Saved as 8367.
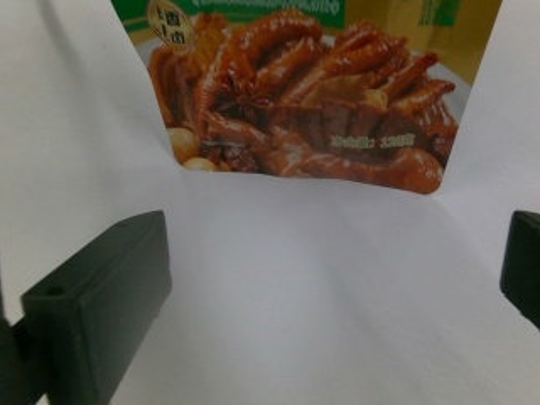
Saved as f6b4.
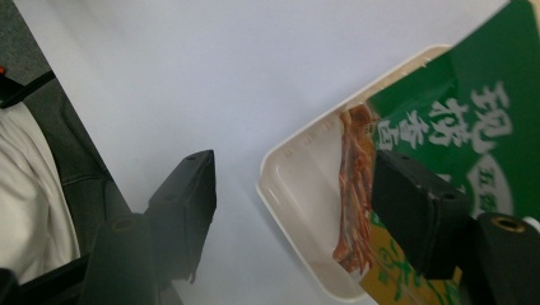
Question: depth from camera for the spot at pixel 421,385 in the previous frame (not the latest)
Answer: 6.2 in

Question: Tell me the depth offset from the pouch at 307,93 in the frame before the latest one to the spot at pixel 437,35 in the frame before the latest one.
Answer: -1.4 in

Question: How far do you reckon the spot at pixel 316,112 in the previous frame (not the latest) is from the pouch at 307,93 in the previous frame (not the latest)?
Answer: 0.4 in

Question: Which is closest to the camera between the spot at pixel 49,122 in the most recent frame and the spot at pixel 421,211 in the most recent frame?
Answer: The spot at pixel 421,211 in the most recent frame

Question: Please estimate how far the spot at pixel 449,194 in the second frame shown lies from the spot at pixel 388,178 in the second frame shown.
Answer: 0.9 in

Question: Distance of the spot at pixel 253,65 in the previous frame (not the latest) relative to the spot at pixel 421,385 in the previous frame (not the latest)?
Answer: 6.5 in

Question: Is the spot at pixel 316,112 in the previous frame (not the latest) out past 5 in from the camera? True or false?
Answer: True

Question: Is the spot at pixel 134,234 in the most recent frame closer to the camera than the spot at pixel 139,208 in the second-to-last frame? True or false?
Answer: True

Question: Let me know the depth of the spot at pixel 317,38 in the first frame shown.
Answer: 6.2 in

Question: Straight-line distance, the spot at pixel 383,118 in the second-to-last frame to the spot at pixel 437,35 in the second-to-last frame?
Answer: 1.8 in

